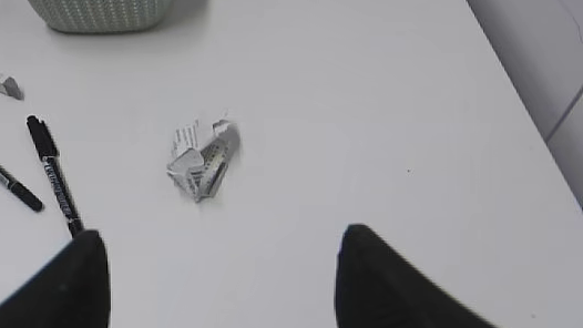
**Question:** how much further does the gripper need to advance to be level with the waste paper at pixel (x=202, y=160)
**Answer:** 26.1 cm.

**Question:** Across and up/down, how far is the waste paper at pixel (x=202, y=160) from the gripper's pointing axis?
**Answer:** Left: 1.2 cm and down: 9.4 cm.

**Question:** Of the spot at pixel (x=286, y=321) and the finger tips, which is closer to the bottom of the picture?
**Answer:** The spot at pixel (x=286, y=321).

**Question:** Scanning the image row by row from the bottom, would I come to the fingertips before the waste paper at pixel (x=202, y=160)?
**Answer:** Yes.

